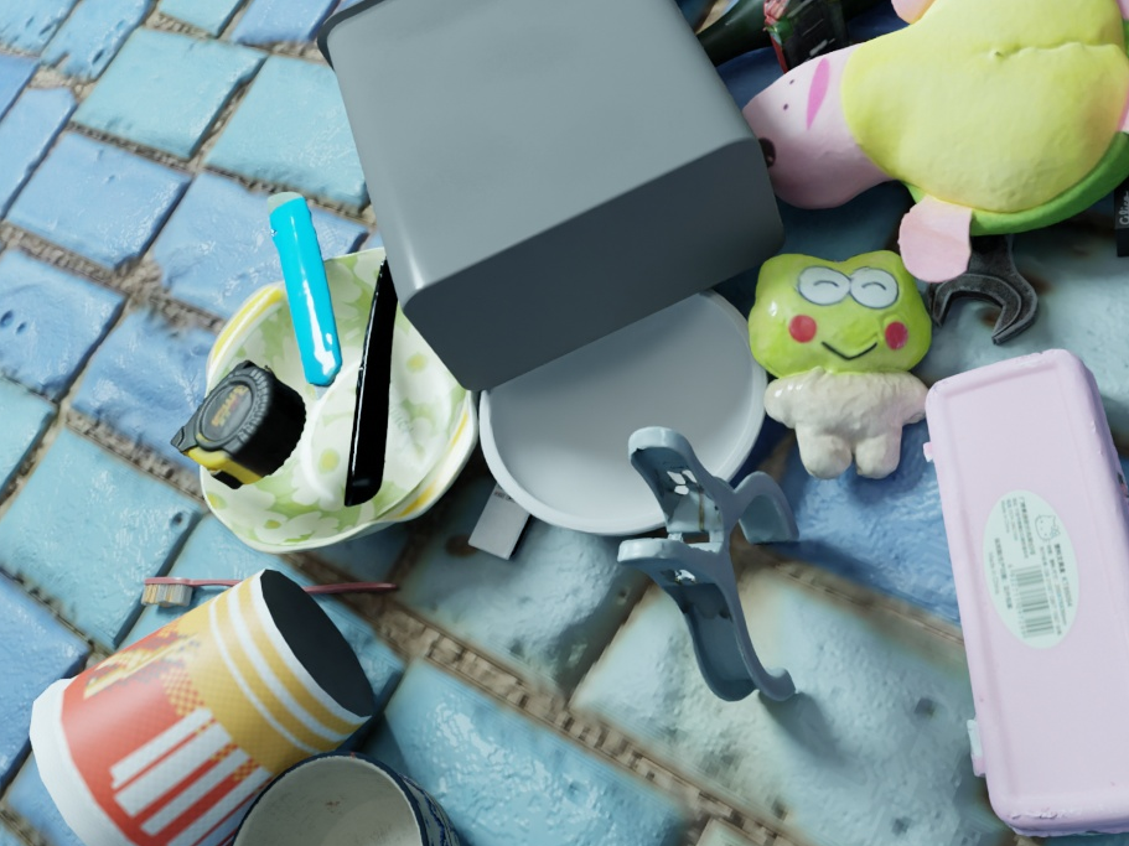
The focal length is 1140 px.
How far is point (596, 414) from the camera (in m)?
0.569
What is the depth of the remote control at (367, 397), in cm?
60.7
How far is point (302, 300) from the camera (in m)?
0.663
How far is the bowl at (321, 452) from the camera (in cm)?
66.3
